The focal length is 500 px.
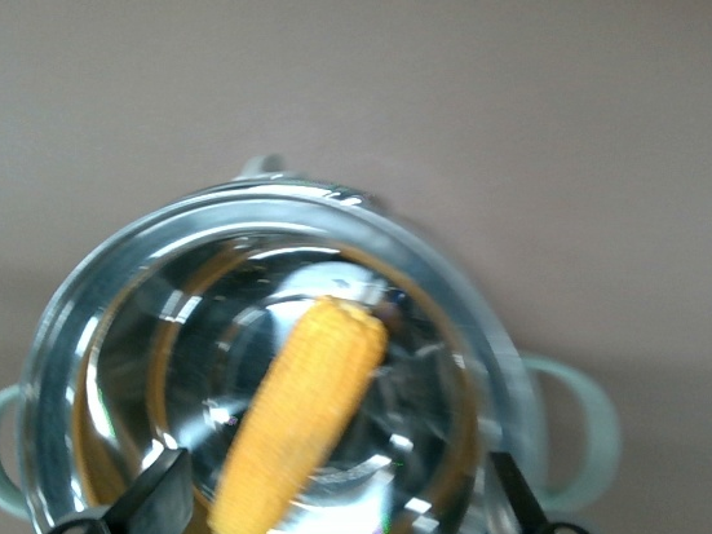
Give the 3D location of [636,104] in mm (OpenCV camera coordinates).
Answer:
(182, -106, 318)

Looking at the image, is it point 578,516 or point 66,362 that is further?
point 578,516

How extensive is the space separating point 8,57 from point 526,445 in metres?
0.440

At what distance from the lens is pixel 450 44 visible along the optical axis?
1.099 ft

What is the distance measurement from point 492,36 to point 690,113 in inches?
5.38

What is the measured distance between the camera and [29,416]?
0.750 feet

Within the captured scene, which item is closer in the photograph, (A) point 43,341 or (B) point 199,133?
(A) point 43,341

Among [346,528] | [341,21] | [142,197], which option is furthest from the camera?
[142,197]

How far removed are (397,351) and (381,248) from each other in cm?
6.8

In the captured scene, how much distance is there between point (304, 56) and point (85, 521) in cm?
31.4

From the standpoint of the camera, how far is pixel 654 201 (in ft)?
1.043

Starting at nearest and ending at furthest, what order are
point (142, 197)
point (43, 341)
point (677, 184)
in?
point (43, 341)
point (677, 184)
point (142, 197)

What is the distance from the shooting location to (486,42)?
1.088 ft

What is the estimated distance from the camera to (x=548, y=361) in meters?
0.330

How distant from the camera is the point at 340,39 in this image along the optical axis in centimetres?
34.6

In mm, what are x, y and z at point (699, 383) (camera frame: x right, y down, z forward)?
(227, 77, 316)

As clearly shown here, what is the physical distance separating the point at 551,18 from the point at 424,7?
0.274 feet

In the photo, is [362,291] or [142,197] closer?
[362,291]

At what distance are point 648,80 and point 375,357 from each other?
0.252 meters

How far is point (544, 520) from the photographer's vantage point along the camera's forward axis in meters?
0.110

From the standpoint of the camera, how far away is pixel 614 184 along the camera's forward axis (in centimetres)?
32.1

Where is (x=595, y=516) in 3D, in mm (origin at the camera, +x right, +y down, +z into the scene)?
(163, 171, 328)

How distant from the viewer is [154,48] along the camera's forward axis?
14.41 inches
